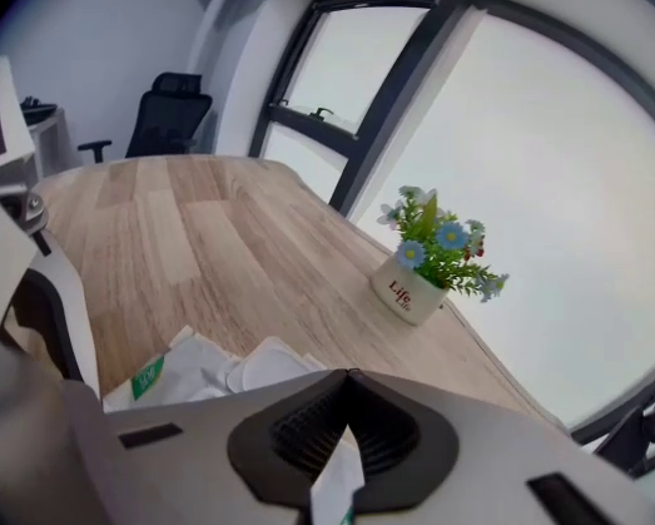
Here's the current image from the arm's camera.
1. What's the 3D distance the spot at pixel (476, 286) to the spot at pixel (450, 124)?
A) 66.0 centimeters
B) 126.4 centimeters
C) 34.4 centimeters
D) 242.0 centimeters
A
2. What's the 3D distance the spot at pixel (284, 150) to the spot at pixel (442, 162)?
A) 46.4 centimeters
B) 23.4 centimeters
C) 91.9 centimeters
C
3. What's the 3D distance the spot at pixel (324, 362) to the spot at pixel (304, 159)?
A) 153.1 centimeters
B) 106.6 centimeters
B
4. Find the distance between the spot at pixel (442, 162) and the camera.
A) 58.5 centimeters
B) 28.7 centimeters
A
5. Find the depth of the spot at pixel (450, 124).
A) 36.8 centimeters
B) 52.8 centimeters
B
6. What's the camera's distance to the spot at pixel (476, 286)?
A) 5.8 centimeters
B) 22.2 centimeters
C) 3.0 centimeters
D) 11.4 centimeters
B
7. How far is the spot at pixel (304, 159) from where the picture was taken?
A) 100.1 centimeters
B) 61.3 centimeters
A
